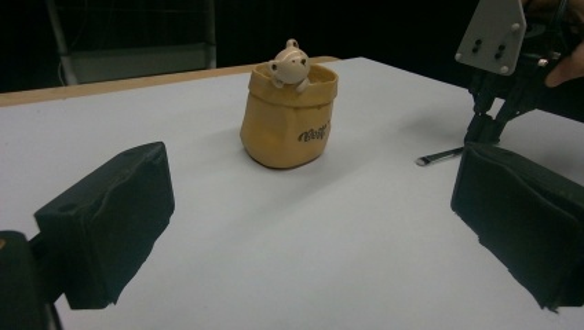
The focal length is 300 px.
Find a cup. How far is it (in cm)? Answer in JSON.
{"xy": [289, 117], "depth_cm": 24.3}
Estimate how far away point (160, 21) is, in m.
1.741
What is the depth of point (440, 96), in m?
0.521
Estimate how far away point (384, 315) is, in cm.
16.2
